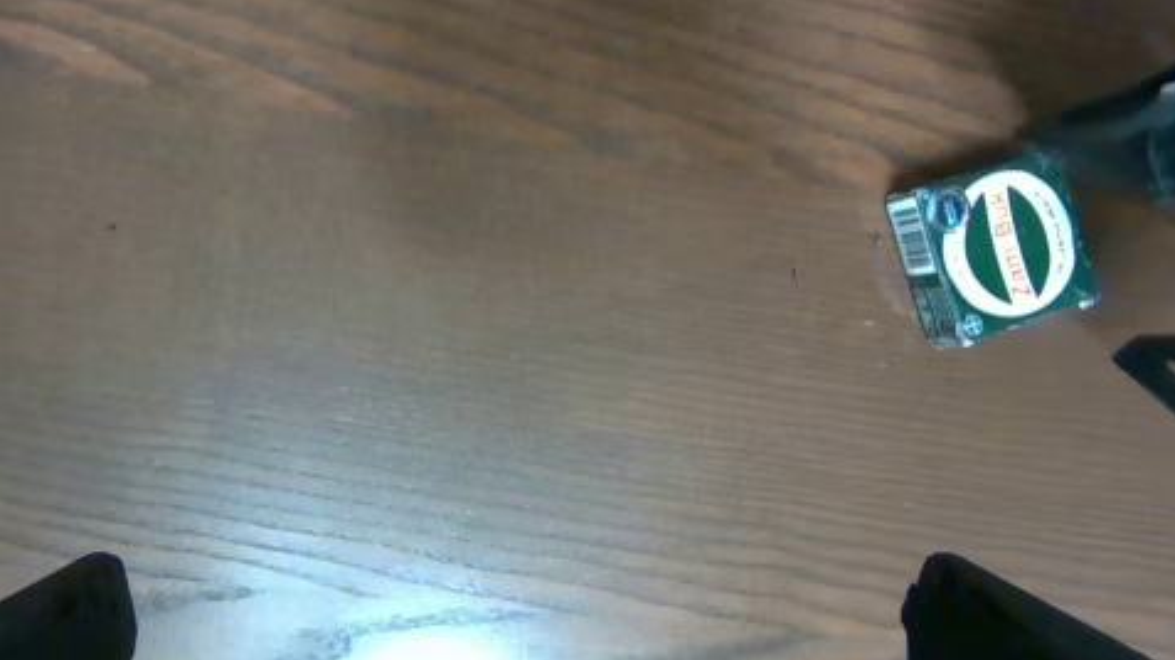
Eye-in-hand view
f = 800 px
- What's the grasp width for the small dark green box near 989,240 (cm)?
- 6.8 cm or so.
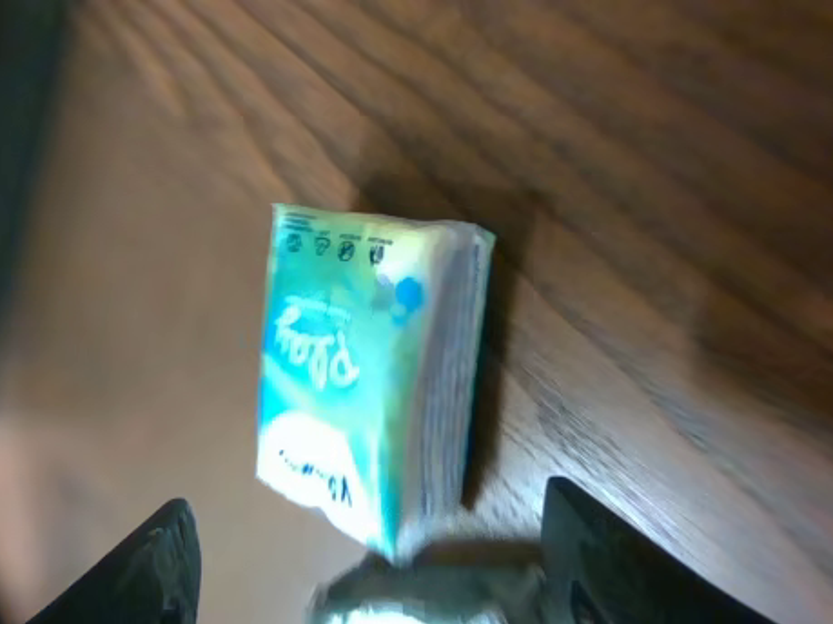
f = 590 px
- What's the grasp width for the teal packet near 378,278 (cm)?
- 5.1 cm or so.
